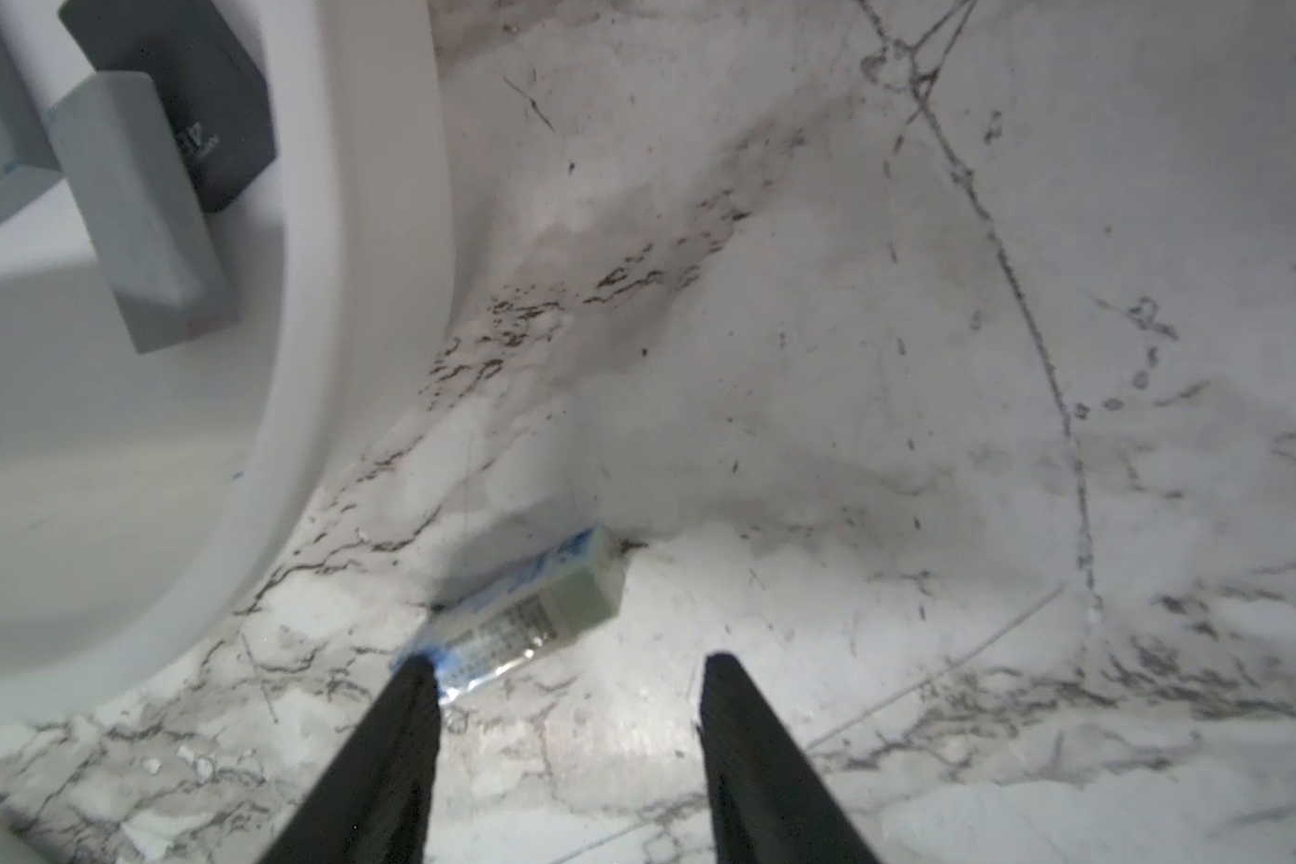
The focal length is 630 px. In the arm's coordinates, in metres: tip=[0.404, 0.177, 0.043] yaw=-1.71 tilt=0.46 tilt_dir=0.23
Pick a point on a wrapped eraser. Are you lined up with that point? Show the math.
Wrapped eraser: at (535, 600)
Spot straight below the gripper: (604, 611)
Offset right in the image ≈ -0.010 m
Offset up in the image ≈ 0.009 m
Image right, in the arm's axes = (cos(yaw), sin(yaw)) = (cos(-1.71), sin(-1.71)) = (-0.139, -0.990)
Image up, in the arm's axes = (-sin(yaw), cos(yaw)) = (0.990, -0.139)
Move = offset right × image right + offset up × image up = -0.010 × (-0.139, -0.990) + 0.009 × (0.990, -0.139) = (0.010, 0.009) m
Goal = tip + move = (0.404, 0.177) + (0.010, 0.009) = (0.414, 0.186) m
Length of the move = √(0.010² + 0.009²) = 0.013 m
Lined up (within 0.02 m)? 0.013 < 0.02, so yes
